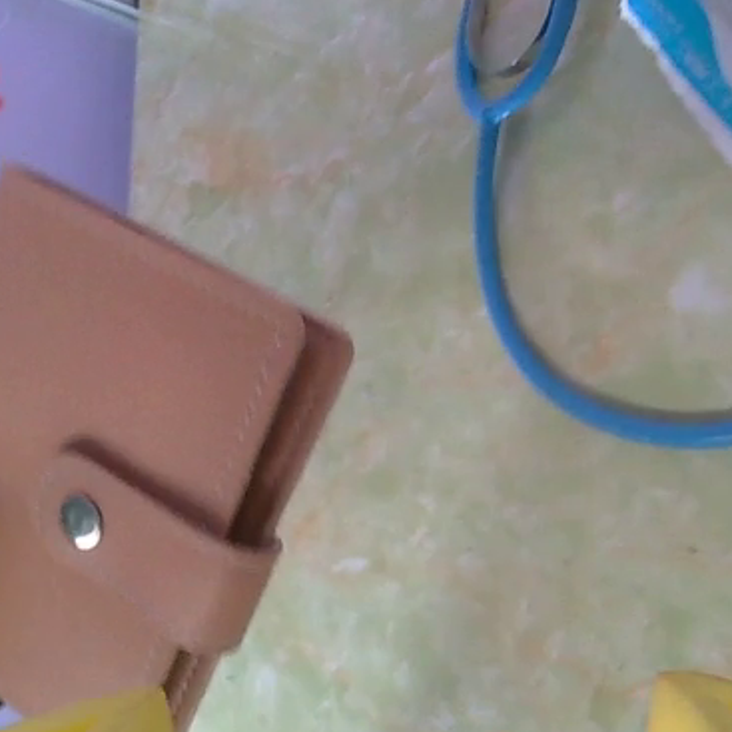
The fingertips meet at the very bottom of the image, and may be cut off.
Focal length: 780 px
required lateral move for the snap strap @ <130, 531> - left
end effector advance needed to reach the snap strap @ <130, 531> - 50 millimeters
